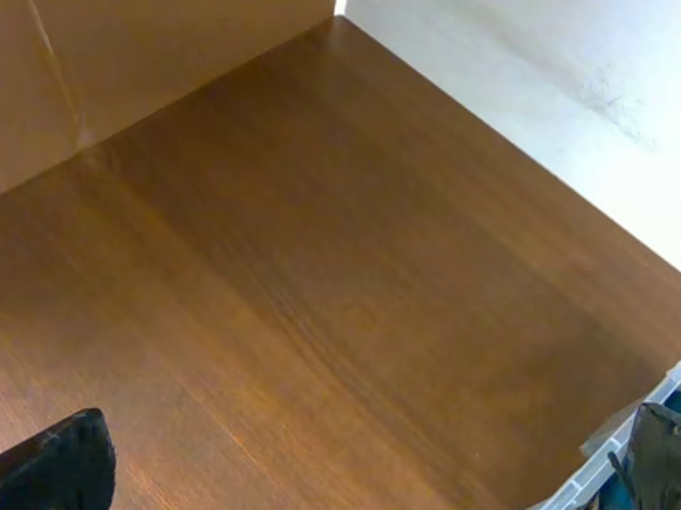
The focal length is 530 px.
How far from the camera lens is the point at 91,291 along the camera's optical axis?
549mm

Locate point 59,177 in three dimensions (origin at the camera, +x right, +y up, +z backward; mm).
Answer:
(-311, 86, -610)

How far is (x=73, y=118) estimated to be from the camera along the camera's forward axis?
0.592m

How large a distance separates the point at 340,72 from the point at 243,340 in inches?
16.25

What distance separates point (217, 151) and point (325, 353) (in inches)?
11.16

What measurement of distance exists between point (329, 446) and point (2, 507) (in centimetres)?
45.5

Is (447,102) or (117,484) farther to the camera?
(447,102)

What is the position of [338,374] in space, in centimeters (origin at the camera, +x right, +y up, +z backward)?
(-0.1, -12.0, -53.7)

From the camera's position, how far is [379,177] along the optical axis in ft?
2.185

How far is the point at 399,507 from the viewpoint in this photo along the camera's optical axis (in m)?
0.482

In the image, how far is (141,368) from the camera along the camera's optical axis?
51.7 centimetres

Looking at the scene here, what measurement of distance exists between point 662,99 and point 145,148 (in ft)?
1.927

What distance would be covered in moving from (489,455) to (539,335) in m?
0.149

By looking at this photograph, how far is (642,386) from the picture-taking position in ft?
1.868

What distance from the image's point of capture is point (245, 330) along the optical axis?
1.796ft

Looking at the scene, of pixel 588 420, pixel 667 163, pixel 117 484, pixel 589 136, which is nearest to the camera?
pixel 117 484

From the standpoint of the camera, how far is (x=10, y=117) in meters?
0.536

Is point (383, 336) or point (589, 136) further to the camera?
point (589, 136)

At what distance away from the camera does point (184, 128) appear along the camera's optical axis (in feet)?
2.181

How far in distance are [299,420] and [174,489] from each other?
0.120 metres

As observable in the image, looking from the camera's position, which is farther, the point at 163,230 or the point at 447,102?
the point at 447,102

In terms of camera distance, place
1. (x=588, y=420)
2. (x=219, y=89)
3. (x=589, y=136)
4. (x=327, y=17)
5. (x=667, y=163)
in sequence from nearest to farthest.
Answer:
(x=588, y=420)
(x=667, y=163)
(x=589, y=136)
(x=219, y=89)
(x=327, y=17)

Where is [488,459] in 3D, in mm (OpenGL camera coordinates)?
(144, -200, -512)
